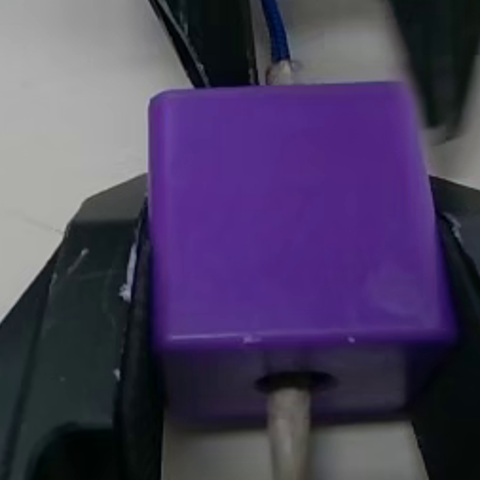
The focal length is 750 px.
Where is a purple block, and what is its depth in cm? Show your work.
Pixel: (298, 260)
Endpoints: (152, 258), (438, 248)
Size in the image = √((438 - 152)² + (258 - 248)²) = 286 px
True size ≈ 2.8 cm
Distance = focal length · true size / size in the image = 750 · 2.8 / 286 = 7.3 cm
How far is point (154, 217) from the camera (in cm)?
7.7
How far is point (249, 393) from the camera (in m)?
0.08
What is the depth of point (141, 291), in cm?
7.1
